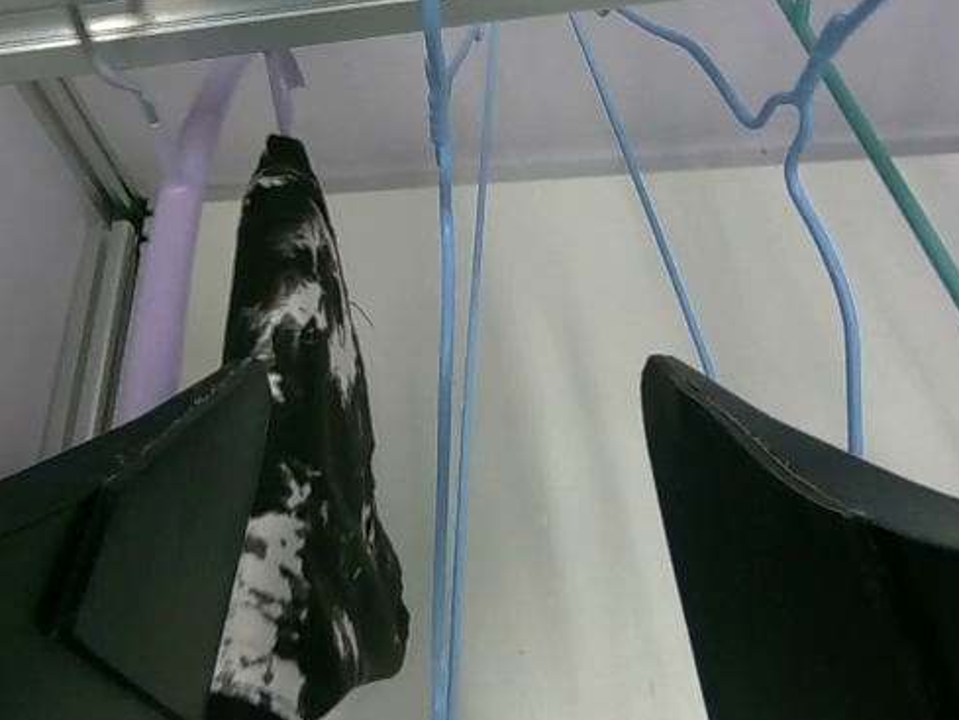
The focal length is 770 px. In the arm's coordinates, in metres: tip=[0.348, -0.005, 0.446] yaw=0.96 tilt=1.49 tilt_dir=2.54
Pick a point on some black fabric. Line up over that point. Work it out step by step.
Black fabric: at (316, 613)
Where the gripper would land: (475, 690)
Error right in the picture ≈ -0.051 m
Error up in the picture ≈ -0.014 m (measured parallel to the ground, though from here the point appears above the landing spot)
Picture right, in the arm's axes = (cos(yaw), sin(yaw)) = (cos(0.96), sin(0.96)) = (0.574, 0.819)
Picture up, in the arm's axes = (-sin(yaw), cos(yaw)) = (-0.819, 0.574)
Move = error right × picture right + error up × picture up = -0.051 × (0.574, 0.819) + (-0.014) × (-0.819, 0.574) = (-0.018, -0.050) m
Goal = tip + move = (0.348, -0.005) + (-0.018, -0.050) = (0.330, -0.055) m
Length of the move = √((-0.018)² + (-0.050)²) = 0.053 m
Lined up already (within 0.02 m)? 0.053 ≥ 0.02, so no
